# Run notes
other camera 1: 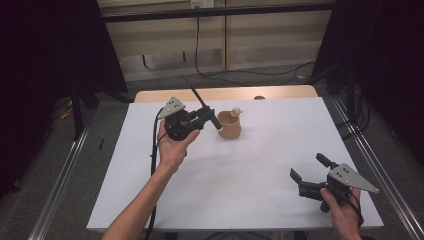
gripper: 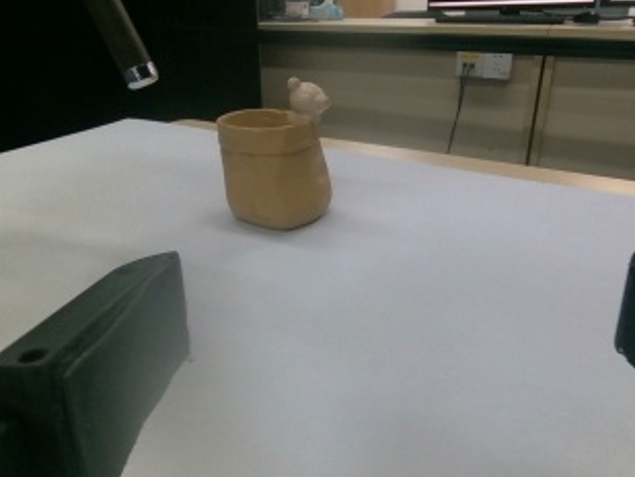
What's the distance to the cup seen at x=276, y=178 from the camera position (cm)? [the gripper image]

32.5 cm

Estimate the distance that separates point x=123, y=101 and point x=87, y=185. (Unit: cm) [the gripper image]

81.7 cm

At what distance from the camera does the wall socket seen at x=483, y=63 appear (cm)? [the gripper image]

132.8 cm

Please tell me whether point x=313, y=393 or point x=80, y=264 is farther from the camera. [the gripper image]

point x=80, y=264

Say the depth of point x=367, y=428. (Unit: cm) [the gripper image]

18.4 cm

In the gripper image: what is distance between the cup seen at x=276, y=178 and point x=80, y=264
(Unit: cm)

14.5 cm

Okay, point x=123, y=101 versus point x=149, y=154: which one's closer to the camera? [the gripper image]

point x=149, y=154

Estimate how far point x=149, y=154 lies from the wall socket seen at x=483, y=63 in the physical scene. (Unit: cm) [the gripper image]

115.4 cm

